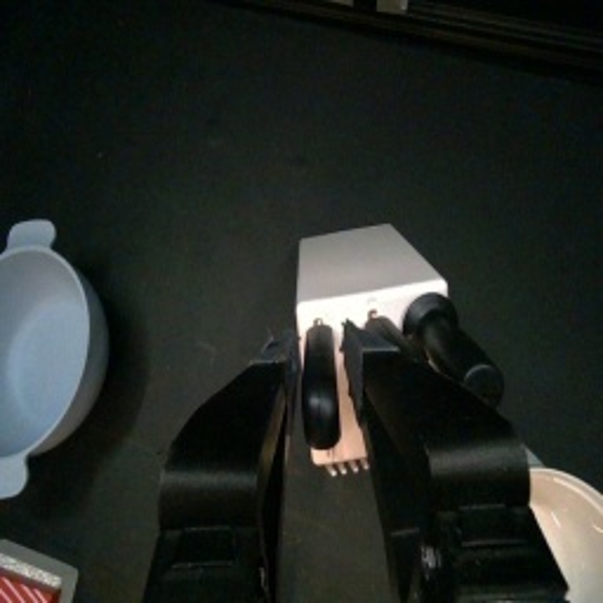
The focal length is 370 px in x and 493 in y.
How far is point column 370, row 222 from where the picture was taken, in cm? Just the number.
31.8
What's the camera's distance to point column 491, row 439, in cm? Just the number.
7.3
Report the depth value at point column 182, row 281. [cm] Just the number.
33.1
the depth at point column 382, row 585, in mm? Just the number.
263
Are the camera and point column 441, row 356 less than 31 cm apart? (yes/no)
yes
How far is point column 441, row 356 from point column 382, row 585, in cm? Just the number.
18.6
